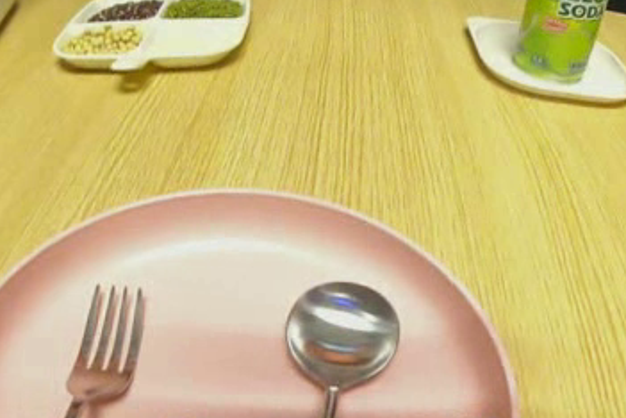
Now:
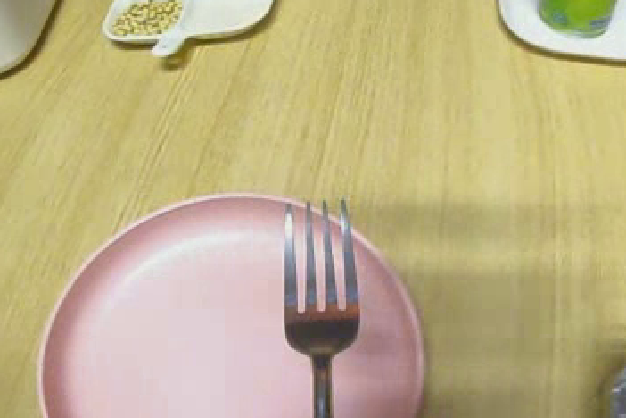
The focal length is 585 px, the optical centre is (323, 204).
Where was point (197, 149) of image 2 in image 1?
[161, 163]
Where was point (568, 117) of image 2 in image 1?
[565, 145]
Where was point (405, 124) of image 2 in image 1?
[402, 147]
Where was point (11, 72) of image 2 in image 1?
out of view
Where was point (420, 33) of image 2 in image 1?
[398, 72]
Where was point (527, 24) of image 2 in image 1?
[506, 69]
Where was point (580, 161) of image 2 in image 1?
[590, 183]
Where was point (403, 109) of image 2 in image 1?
[397, 134]
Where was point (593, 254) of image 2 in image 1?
out of view
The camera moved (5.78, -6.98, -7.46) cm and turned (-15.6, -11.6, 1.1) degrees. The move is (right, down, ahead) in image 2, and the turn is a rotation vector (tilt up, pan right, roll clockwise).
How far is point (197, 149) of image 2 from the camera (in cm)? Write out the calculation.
Match in image 1: (161, 163)
Lens distortion: too large to triangulate
Depth by eye ≈ 39.0 cm
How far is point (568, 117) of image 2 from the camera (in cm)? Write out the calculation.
Match in image 1: (565, 145)
Lens distortion: too large to triangulate
Depth by eye ≈ 37.1 cm
